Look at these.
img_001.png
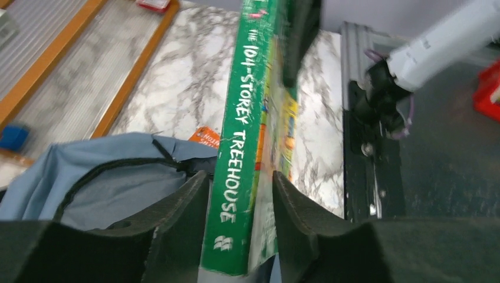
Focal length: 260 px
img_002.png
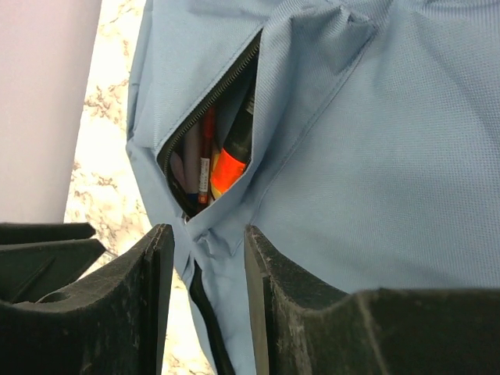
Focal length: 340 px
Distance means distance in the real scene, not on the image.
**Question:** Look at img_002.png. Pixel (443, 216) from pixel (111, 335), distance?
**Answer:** 15.7 centimeters

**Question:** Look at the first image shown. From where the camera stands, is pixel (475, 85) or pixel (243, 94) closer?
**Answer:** pixel (243, 94)

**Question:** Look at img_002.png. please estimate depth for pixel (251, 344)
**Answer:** 27.7 centimeters

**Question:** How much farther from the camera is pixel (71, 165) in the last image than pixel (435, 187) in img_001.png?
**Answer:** 13.9 centimeters

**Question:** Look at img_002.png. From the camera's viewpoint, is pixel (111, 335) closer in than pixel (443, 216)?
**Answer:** yes

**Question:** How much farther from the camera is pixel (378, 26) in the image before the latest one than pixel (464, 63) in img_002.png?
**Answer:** 57.3 centimeters

